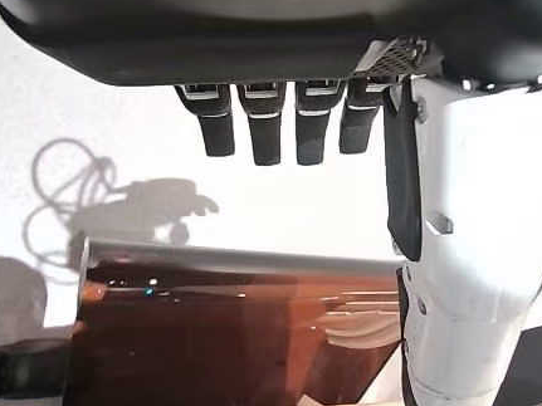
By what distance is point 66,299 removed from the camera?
443mm

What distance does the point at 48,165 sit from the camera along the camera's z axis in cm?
45.9

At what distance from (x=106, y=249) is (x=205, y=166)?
12.42 inches

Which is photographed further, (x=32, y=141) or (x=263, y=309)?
(x=32, y=141)

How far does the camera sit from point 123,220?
47.8 centimetres

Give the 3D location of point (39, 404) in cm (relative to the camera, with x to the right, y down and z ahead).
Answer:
(-23.3, 20.3, 42.1)

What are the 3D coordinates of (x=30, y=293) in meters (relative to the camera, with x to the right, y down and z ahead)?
(-0.250, 0.094, 0.432)

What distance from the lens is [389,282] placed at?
29.3 centimetres

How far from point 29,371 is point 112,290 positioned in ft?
0.804

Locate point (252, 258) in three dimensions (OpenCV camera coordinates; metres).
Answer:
(-0.012, 0.035, 0.253)

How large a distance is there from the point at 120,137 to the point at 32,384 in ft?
0.898

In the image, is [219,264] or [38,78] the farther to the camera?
[38,78]

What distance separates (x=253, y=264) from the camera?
252 millimetres

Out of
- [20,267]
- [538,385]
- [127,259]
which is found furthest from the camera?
[20,267]

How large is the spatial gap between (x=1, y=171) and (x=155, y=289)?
12.32 inches

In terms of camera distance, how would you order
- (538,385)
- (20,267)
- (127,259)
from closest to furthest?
(127,259)
(538,385)
(20,267)

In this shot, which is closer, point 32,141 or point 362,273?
point 362,273

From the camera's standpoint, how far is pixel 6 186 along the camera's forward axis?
1.443 feet

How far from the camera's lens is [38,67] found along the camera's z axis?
0.474 meters

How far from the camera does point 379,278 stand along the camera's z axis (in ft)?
0.951

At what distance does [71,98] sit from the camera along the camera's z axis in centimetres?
48.2

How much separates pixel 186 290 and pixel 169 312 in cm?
2.0

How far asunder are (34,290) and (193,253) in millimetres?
286
